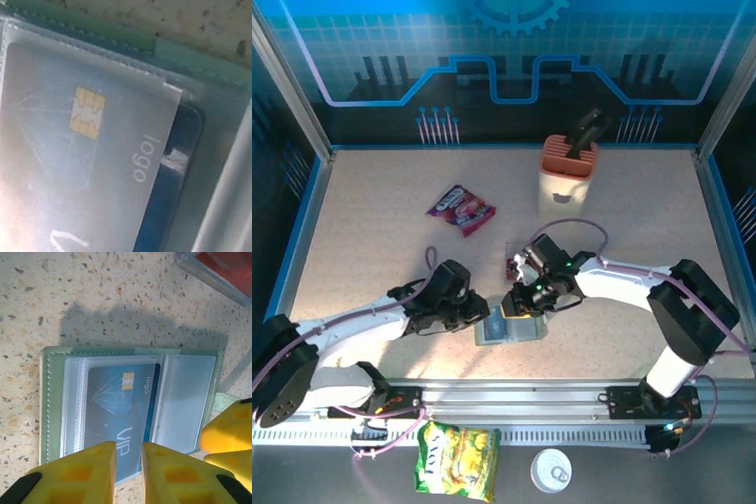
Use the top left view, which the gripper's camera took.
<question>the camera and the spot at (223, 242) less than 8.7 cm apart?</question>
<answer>no</answer>
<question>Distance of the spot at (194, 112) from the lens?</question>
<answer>approximately 10.7 cm</answer>
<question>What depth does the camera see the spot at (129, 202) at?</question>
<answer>approximately 12.0 cm</answer>
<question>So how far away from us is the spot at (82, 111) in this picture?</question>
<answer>approximately 12.2 cm</answer>
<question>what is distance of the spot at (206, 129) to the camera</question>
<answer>approximately 10.7 cm</answer>
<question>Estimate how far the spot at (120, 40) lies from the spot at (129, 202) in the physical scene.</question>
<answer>approximately 3.8 cm</answer>
